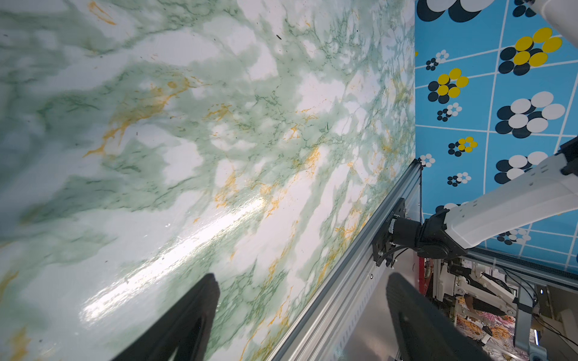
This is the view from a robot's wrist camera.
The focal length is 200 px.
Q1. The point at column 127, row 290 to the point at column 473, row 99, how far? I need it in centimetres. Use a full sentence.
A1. The straight-line distance between the point at column 127, row 290 and the point at column 473, row 99 is 78.7 cm.

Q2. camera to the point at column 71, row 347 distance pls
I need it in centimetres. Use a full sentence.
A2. The camera is separated from the point at column 71, row 347 by 11.7 cm.

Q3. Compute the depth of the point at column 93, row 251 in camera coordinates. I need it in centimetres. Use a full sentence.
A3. The z-distance from the camera to the point at column 93, row 251 is 12.0 cm.

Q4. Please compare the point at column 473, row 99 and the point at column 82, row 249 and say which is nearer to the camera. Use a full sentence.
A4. Of the point at column 473, row 99 and the point at column 82, row 249, the shallower in depth is the point at column 82, row 249.

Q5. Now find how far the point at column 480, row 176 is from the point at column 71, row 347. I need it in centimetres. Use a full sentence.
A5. The point at column 71, row 347 and the point at column 480, row 176 sit about 85.5 cm from each other.

